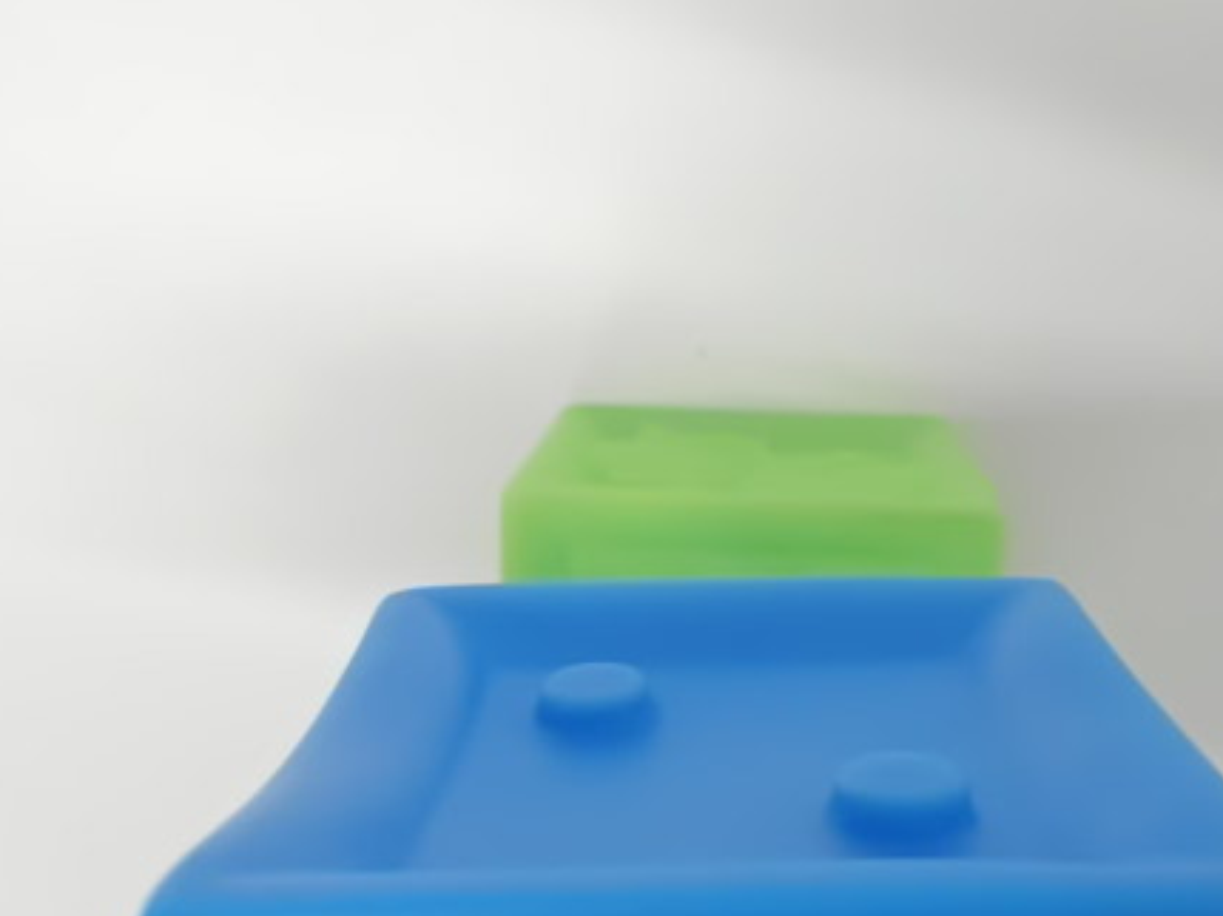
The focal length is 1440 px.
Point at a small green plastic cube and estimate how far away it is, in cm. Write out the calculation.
Pixel: (632, 490)
Opposite edges: (507, 493), (994, 493)
Apparent size = 994 − 507 = 487 px
True size ≈ 5.5 cm
Distance from the camera = focal length × true size ÷ apparent size = 1440 × 5.5 ÷ 487 = 16.3 cm
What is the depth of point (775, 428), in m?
0.196
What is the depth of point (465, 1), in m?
0.188
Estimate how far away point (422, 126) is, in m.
0.192
